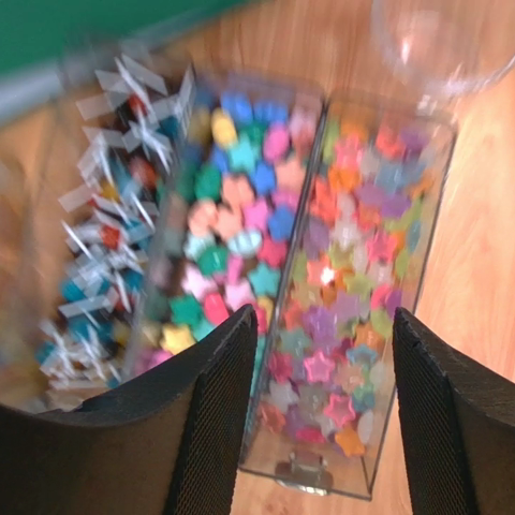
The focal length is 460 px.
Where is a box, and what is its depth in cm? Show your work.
Pixel: (384, 147)
Endpoints: (302, 489), (394, 106)
Size in pixels = √((394 − 302)² + (489 − 106)²) = 394 px
Actual size ≈ 27.2 cm
Depth = focal length × actual size ÷ size in pixels = 460 × 27.2 ÷ 394 = 31.8 cm
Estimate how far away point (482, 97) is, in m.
0.325
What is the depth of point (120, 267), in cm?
31.0
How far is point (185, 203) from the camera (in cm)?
30.6
